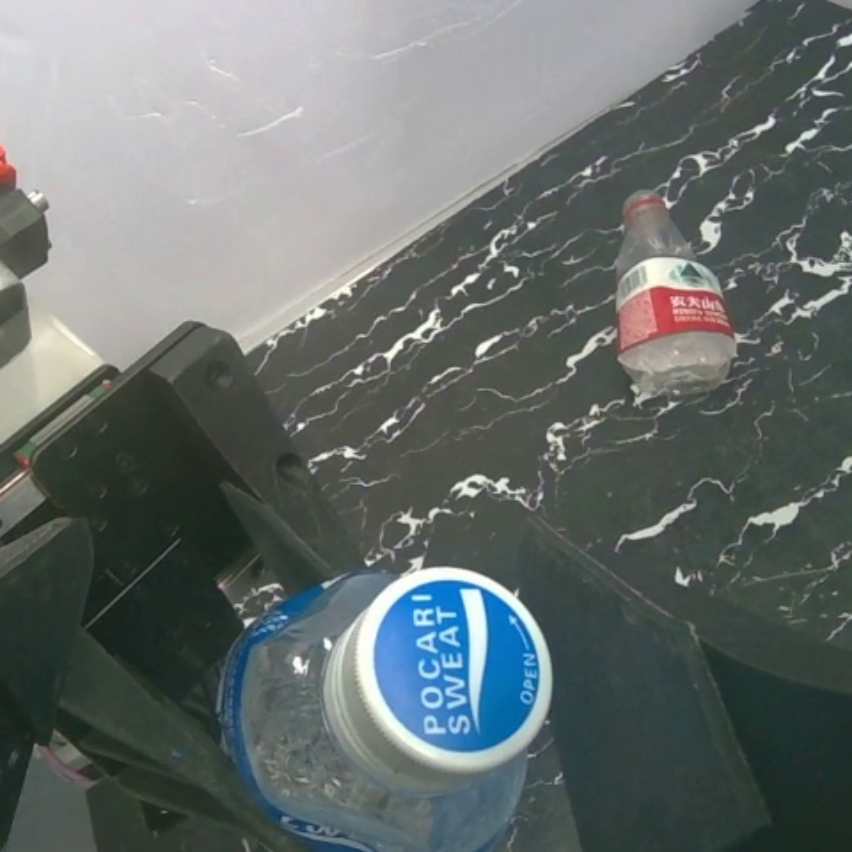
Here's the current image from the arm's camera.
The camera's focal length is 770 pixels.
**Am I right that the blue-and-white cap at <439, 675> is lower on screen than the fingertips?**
yes

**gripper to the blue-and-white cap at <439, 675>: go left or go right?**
right

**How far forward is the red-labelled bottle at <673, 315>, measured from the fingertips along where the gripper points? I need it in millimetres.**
302 millimetres

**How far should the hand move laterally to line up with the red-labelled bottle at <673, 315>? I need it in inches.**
9.7 inches right

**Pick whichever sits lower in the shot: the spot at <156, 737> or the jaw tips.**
the spot at <156, 737>

